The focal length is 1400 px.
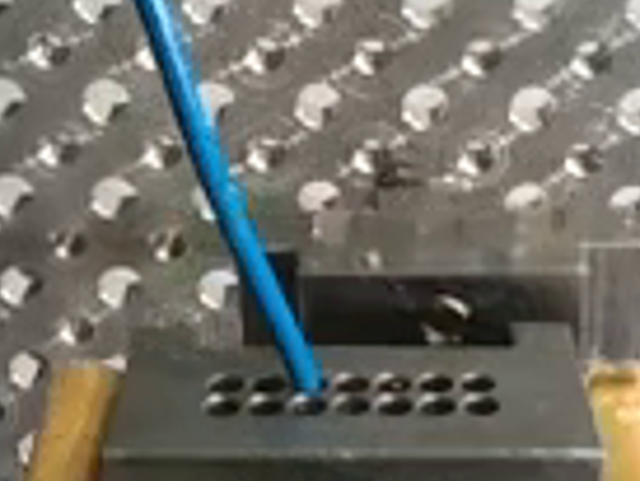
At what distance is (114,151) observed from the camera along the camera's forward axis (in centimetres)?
26.6

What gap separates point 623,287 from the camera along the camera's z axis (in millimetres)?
275

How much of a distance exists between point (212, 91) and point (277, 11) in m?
0.02

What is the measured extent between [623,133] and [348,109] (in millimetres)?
52

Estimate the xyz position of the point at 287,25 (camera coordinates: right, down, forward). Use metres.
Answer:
(-0.006, -0.039, 0.254)

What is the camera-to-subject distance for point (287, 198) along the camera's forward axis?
0.27 metres

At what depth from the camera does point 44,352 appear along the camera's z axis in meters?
0.29

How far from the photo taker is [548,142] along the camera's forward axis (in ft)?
0.86

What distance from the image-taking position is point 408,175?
0.875 ft

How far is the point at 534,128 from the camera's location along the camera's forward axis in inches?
10.27

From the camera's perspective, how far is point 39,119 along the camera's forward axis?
264 mm

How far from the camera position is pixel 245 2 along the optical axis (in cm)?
25.2

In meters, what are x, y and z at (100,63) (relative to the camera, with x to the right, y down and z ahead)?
(-0.040, -0.033, 0.258)

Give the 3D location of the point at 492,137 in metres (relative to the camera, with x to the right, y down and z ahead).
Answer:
(0.032, -0.019, 0.262)
